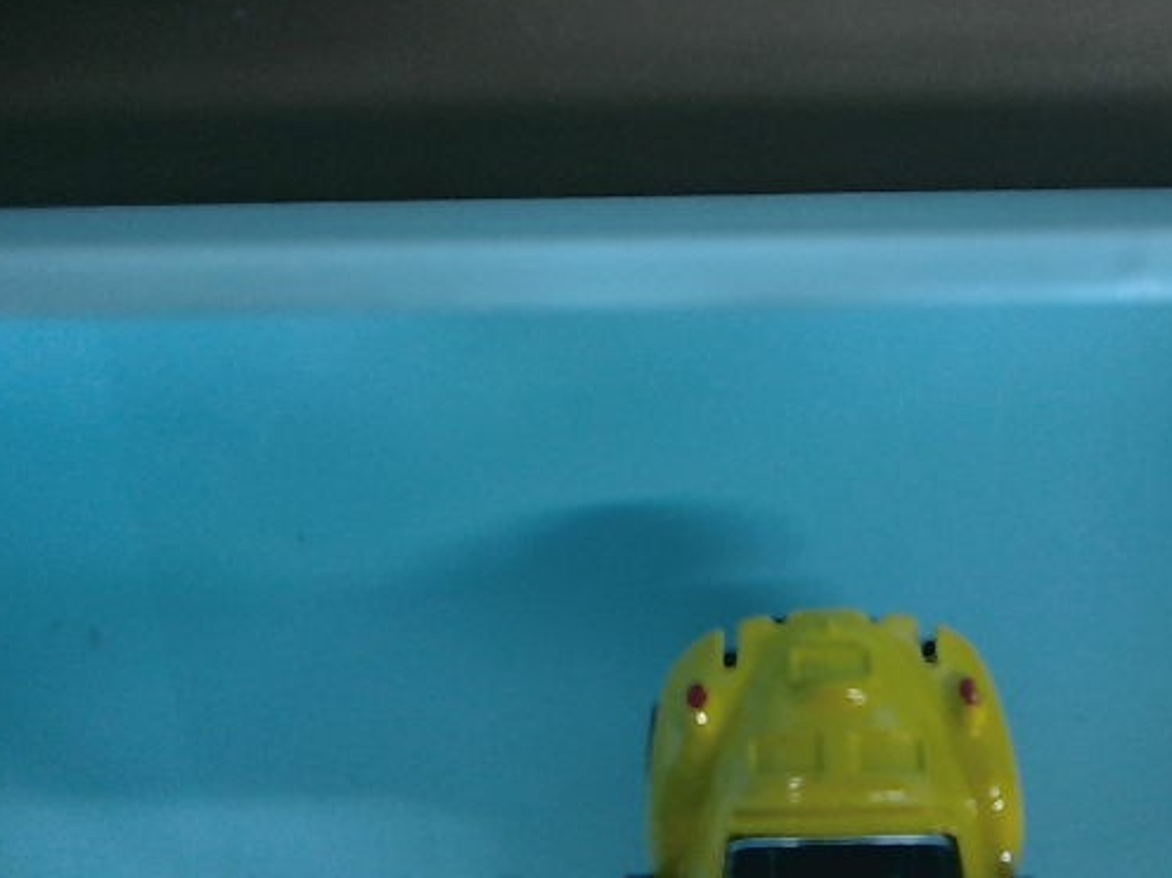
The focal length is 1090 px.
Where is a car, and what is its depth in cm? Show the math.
Pixel: (832, 749)
Opposite edges: (649, 763), (1014, 763)
Size in the image = 1014 - 649 = 365 px
Physical size ~ 4.5 cm
Depth = focal length * physical size / size in the image = 1090 * 4.5 / 365 = 13.4 cm
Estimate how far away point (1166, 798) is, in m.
0.19
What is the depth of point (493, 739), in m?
0.18
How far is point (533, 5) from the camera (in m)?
0.15
